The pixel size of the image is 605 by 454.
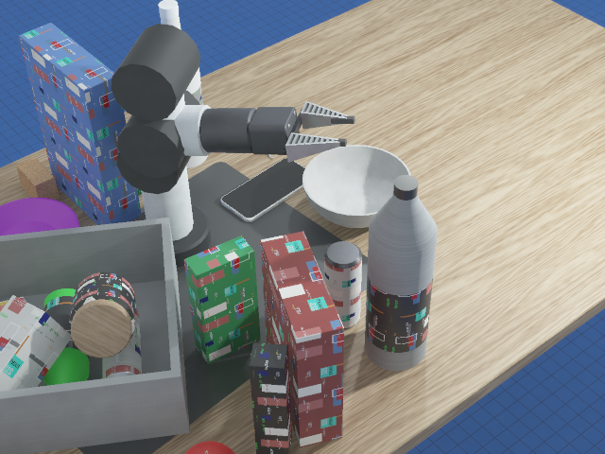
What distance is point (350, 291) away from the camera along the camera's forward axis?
144.5cm

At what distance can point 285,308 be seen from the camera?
1235 mm

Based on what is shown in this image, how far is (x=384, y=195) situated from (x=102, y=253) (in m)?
0.48

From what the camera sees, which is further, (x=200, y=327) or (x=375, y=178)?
(x=375, y=178)

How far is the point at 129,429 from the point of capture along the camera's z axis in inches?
53.08

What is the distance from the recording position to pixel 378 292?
53.16 inches

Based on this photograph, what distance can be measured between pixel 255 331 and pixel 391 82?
0.69 m

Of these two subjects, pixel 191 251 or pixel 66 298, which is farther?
pixel 191 251

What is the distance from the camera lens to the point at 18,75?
339.8 cm

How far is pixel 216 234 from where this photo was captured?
1.65m

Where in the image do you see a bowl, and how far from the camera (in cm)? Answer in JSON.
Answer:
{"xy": [352, 183], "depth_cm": 172.3}

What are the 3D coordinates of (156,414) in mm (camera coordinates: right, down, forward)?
(-190, 244, 1335)

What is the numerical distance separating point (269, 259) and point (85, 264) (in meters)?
0.37

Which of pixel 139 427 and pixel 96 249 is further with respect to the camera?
pixel 96 249

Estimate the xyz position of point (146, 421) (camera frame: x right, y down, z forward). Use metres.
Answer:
(-0.205, 0.254, 1.341)

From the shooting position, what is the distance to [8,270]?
1.52 m

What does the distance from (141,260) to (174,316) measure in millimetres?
204

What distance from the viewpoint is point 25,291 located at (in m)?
1.55
